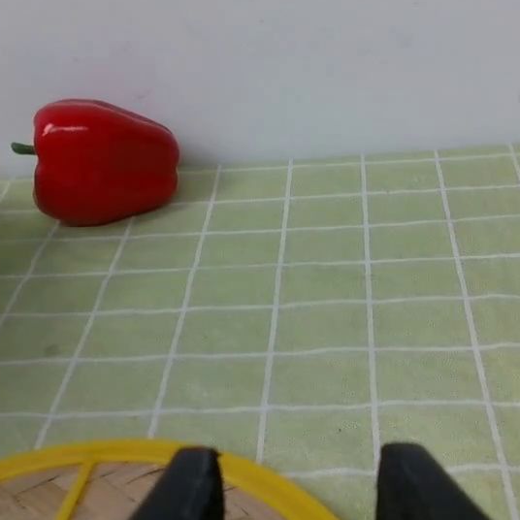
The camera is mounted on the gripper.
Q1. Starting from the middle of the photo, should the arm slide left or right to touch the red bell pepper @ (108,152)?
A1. left

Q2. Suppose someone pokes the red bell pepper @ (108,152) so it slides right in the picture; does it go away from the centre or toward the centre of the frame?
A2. toward the centre

